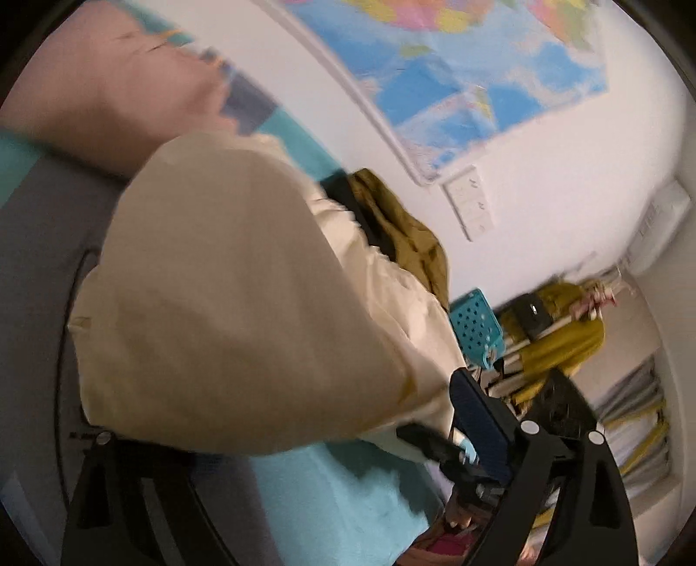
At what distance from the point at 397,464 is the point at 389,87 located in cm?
50.3

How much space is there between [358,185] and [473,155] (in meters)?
0.270

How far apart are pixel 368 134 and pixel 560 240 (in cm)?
85.0

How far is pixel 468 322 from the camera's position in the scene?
93.3 cm

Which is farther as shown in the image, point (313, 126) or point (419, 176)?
point (419, 176)

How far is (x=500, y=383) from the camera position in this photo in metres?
1.083

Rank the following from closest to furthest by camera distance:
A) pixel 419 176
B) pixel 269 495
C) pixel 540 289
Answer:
1. pixel 269 495
2. pixel 419 176
3. pixel 540 289

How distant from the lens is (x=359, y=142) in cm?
41.6

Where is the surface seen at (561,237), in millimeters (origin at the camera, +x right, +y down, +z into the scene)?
(801, -223, 744)

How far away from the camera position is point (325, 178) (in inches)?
16.90

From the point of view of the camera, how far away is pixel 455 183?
1.709 ft

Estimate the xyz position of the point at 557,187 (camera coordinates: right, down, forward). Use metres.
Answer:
(0.588, -0.306, 0.532)

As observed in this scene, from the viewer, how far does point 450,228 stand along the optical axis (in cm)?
64.4

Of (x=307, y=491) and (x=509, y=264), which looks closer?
(x=307, y=491)

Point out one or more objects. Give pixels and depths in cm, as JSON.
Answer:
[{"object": "basket", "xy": [476, 327], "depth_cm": 91.0}]

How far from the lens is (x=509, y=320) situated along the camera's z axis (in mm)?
1139

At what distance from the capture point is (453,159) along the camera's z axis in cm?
46.5

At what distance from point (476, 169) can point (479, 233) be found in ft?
0.765
